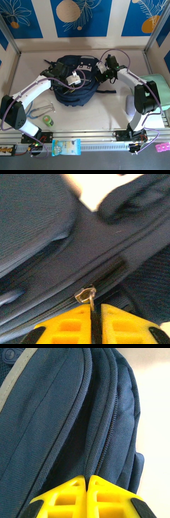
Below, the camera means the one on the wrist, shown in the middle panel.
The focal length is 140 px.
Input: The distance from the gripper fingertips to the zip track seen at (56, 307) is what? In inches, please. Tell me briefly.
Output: My estimate: 1.1 inches.
